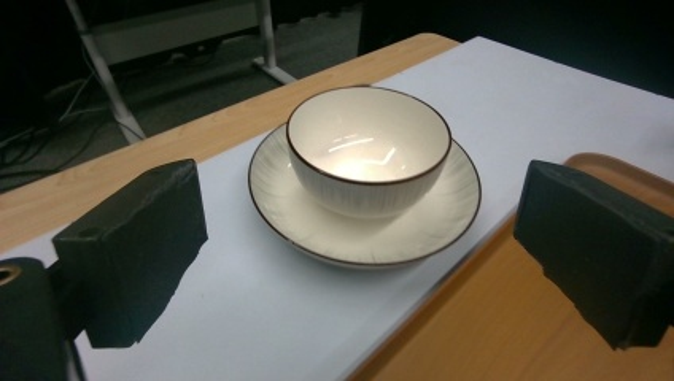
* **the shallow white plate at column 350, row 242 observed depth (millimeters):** 253
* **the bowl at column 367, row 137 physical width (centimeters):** 10.8
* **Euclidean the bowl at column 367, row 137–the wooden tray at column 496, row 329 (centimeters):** 17.4
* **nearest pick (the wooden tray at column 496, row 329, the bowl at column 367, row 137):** wooden tray
